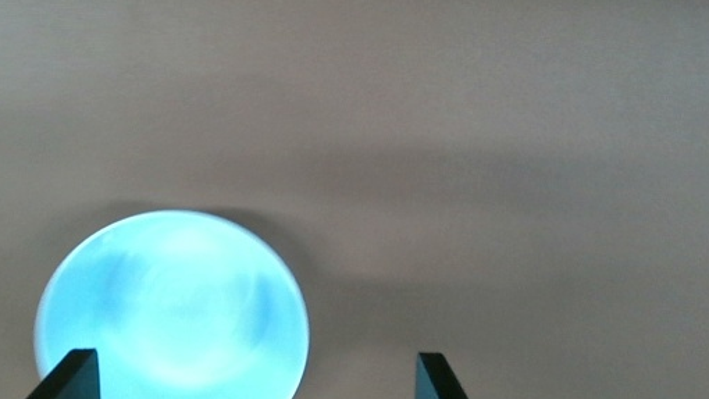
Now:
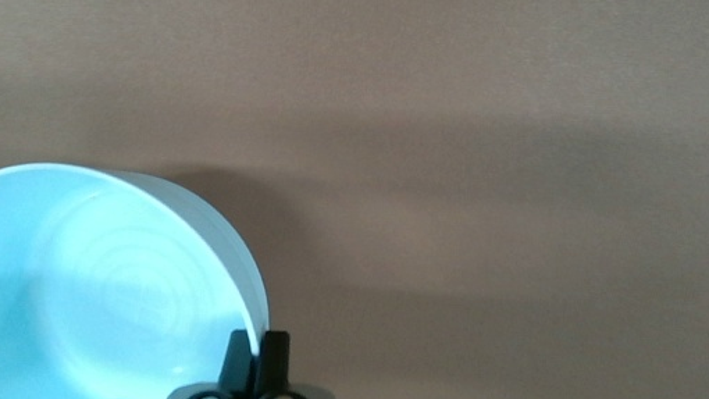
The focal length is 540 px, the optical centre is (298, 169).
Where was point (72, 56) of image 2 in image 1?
[101, 106]
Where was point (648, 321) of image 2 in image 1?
[538, 303]
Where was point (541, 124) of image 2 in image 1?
[454, 157]
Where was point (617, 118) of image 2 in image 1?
[509, 152]
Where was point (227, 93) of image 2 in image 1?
[221, 135]
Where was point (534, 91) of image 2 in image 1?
[449, 132]
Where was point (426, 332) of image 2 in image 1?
[373, 316]
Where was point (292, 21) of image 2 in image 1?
[270, 81]
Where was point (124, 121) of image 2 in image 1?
[141, 156]
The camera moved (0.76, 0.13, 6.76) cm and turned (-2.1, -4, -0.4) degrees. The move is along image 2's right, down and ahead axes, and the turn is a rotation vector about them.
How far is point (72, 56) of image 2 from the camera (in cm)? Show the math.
Match in image 1: (101, 106)
Lens distortion: small
With the camera's turn undone = (101, 106) rotated by (2.1, 4, 0.4) degrees = (142, 86)
Shift in x = 142 - 72 = 70 px
Pixels from centre = 142 - 298 = -156 px
Depth = (focal length * move right - pixels from centre * move ahead) / shift = (540 * 0.76 - (-156) * 6.76) / 70 = (410.4 - (-1054.56)) / 70 = 1464.96 / 70 = 20.9 cm
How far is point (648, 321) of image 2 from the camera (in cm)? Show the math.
Match in image 1: (538, 303)
Lens distortion: small
With the camera's turn undone = (538, 303) rotated by (2.1, 4, 0.4) degrees = (581, 288)
Shift in x = 581 - 648 = -67 px
Pixels from centre = 581 - 298 = 283 px
Depth = (focal length * move right - pixels from centre * move ahead) / shift = (540 * 0.76 - 283 * 6.76) / (-67) = (410.4 - 1913.08) / (-67) = -1502.68 / (-67) = 22.4 cm
